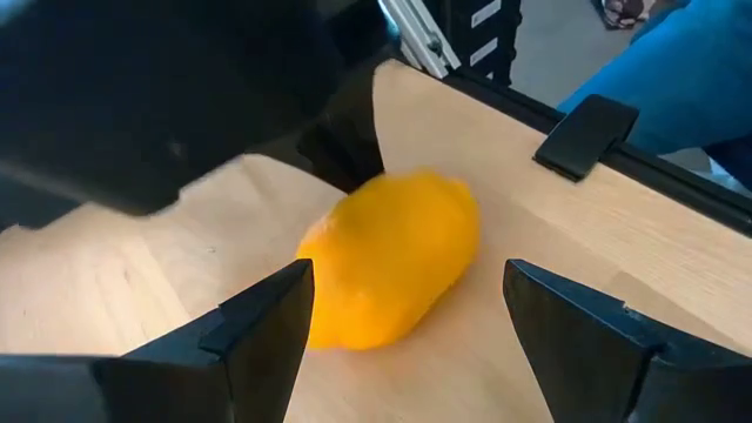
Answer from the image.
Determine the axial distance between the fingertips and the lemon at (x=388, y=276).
0.3 inches
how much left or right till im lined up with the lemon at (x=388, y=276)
0.3 inches to the left
